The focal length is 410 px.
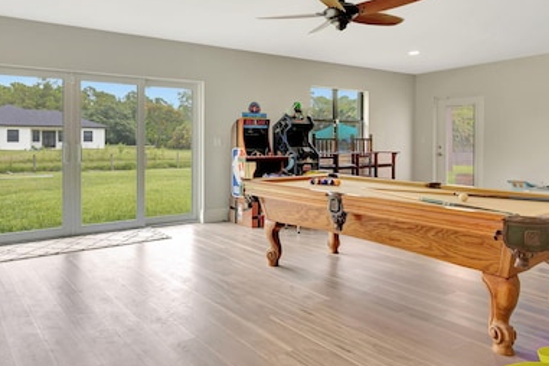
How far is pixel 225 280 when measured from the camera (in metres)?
3.71

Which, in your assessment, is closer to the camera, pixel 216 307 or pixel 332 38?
pixel 216 307

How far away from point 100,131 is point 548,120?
23.1 feet

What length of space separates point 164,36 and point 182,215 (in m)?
2.62

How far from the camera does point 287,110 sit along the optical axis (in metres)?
7.17

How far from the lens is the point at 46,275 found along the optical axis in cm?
356

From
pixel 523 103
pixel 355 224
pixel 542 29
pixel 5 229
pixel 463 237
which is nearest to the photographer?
pixel 463 237

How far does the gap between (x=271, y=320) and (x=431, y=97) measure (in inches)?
288

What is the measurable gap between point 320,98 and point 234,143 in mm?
2230

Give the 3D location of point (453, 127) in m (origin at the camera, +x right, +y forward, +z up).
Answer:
(3.44, 8.79, 1.14)

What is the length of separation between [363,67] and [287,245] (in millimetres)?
4571

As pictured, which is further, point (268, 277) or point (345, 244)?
point (345, 244)

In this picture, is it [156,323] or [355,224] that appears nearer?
[156,323]

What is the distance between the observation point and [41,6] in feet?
13.0

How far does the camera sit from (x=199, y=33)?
534 cm

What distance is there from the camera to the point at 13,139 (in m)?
4.50

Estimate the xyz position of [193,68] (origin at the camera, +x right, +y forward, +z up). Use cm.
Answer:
(-121, 591, 170)

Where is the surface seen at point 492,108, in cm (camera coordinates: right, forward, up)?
(380, 802, 137)

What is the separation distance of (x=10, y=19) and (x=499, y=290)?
529 centimetres

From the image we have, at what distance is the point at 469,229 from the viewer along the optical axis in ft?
8.60

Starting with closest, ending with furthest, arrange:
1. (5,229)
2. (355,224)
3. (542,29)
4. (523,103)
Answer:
(355,224) < (5,229) < (542,29) < (523,103)

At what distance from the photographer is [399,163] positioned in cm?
907

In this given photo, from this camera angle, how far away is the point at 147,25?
4834mm
